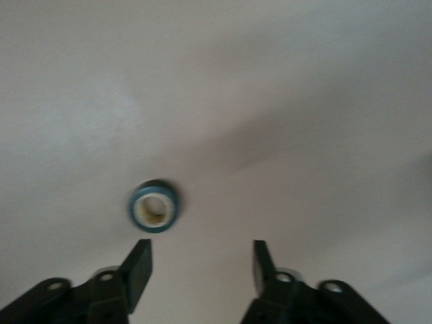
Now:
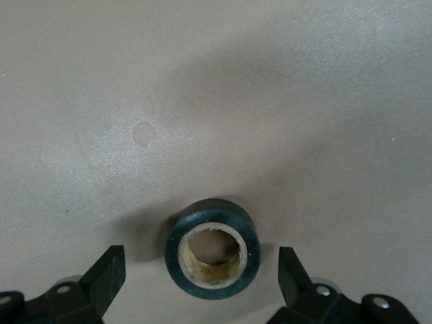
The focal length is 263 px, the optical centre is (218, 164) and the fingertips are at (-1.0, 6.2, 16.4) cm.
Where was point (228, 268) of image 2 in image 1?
[162, 217]
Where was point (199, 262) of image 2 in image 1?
[146, 213]
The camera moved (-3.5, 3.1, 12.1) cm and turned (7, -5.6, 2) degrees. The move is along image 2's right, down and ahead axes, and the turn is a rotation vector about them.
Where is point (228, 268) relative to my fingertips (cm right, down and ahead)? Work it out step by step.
In image 1: (162, 217)
Lens distortion: small
Corrected for the turn = (162, 217) rotated by (-7, 5.6, -2) degrees = (190, 252)
Parallax in x = 190 - 228 = -38 px
Pixels from centre = 190 - 218 = -28 px
Depth = (focal length · move right - pixels from centre · move ahead) / parallax = (263 · (-3.5) - (-28) · 12.1) / (-38) = (-920.5 - (-338.8)) / (-38) = -581.7 / (-38) = 15.3 cm
Right of the camera = (x - centre x) · depth / focal length = (228 - 218) · 15.3 / 263 = 0.6 cm
Down from the camera = (y - centre y) · depth / focal length = (268 - 164) · 15.3 / 263 = 6.1 cm
From the fingertips = (right, down, depth) - fingertips = (0.6, 6.1, 15.3) - (-1.0, 6.2, 16.4) = (1.6, -0.1, -1.1) cm
Between the fingers? yes
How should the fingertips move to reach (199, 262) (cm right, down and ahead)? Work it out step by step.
In image 1: (146, 213)
Lens distortion: small, but the parallax is too slight for a reliable depth
Depth ≈ 15.5 cm
Right of the camera = (x - centre x) · depth / focal length = (199 - 218) · 15.5 / 263 = -1.1 cm
Down from the camera = (y - centre y) · depth / focal length = (262 - 164) · 15.5 / 263 = 5.8 cm
From the fingertips = (right, down, depth) - fingertips = (-1.1, 5.8, 15.5) - (-1.0, 6.2, 16.4) = (-0.1, -0.4, -0.9) cm
Between the fingers? yes
